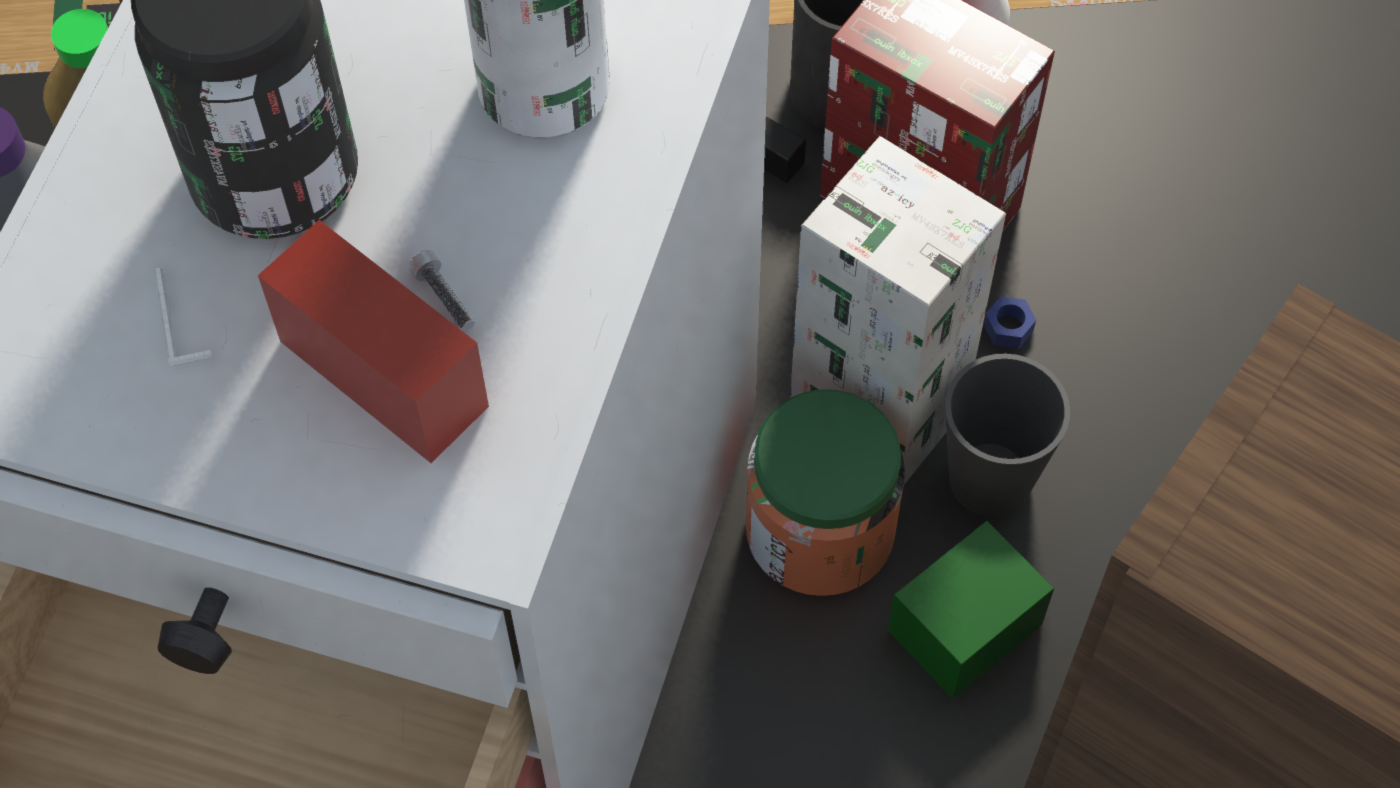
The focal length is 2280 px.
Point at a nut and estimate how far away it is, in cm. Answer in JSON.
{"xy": [1012, 310], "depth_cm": 133.9}
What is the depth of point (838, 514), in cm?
117.6
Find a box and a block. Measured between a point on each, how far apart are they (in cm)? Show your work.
Box: pixel (894, 291), depth ≈ 111.8 cm
Block: pixel (969, 609), depth ≈ 120.3 cm
Difference in the image plane ≈ 17.1 cm
Depth difference = 120.3 − 111.8 = 8.5 cm
Straight-line distance = √(difference in the image plane² + depth difference²) = √(17.1² + 8.5²) = 19.1 cm
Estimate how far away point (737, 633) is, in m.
1.251
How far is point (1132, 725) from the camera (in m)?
1.036
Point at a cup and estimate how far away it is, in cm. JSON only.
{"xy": [1002, 425], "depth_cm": 128.4}
